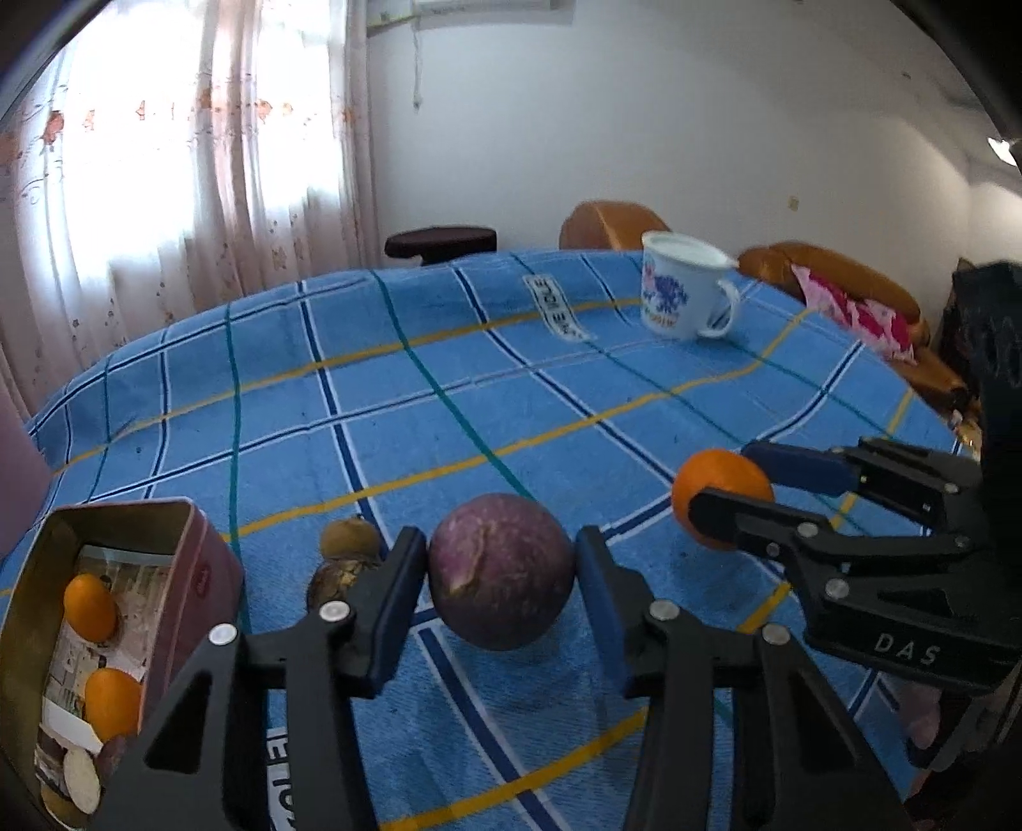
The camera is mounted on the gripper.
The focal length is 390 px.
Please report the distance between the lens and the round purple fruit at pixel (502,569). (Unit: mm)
98 mm.
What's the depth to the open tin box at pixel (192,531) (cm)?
12.1 cm.
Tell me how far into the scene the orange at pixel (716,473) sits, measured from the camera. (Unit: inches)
5.3 in.
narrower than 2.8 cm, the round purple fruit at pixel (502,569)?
No.
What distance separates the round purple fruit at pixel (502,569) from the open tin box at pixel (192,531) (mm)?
129 mm.
